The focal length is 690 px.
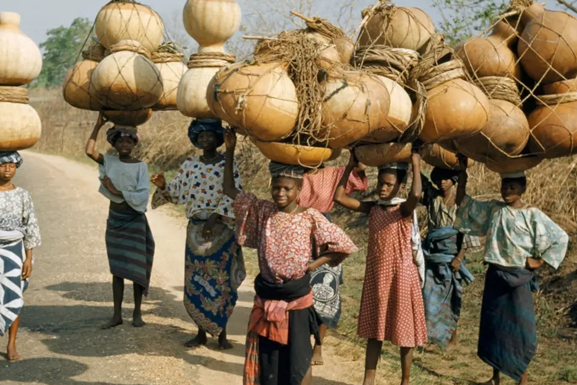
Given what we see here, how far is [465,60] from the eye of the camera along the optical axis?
14.2ft

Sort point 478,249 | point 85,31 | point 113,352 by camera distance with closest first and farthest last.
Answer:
point 113,352 → point 478,249 → point 85,31

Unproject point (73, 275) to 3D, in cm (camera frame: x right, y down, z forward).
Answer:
(-248, 96, 795)

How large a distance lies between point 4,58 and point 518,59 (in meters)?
3.50

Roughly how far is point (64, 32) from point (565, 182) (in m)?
52.7

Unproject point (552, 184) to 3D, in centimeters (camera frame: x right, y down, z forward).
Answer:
(327, -10, 859)

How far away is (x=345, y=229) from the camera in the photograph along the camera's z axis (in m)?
10.8

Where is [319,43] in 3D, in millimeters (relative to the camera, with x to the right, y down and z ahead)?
(174, -840, 3898)

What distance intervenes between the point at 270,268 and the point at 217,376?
4.96 feet

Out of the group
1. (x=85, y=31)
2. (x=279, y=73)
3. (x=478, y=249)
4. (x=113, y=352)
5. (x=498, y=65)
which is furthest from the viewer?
(x=85, y=31)

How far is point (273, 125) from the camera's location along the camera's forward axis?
3454mm

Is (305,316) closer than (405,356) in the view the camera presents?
Yes

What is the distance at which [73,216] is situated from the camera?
1181cm

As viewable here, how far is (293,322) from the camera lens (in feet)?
13.0

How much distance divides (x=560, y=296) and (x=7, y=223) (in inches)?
212

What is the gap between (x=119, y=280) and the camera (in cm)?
602

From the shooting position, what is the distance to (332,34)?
4411mm

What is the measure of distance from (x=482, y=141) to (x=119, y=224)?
323cm

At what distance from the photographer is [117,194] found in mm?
5925

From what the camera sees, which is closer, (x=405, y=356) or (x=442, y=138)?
(x=442, y=138)

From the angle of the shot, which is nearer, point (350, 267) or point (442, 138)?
point (442, 138)

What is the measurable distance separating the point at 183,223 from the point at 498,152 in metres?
8.18

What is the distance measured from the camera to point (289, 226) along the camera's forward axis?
13.1 feet
